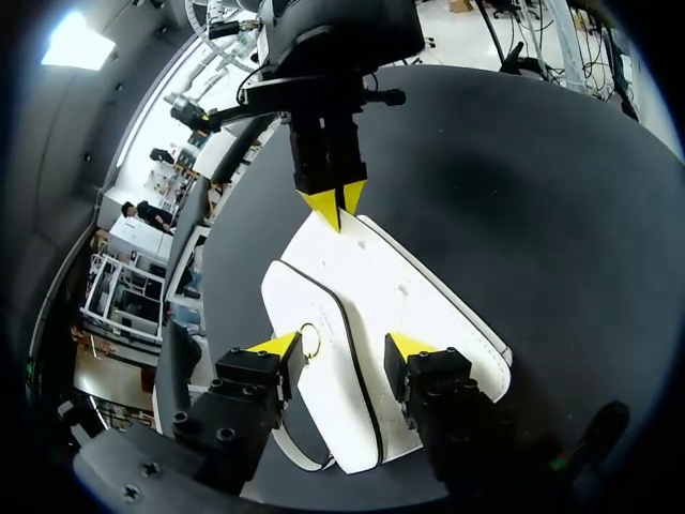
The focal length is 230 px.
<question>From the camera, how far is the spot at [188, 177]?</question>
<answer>About 435.0 cm</answer>
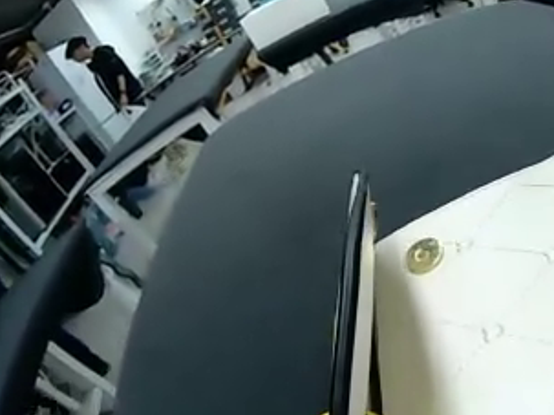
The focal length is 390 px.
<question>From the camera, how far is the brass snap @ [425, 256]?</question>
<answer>About 17.8 cm</answer>
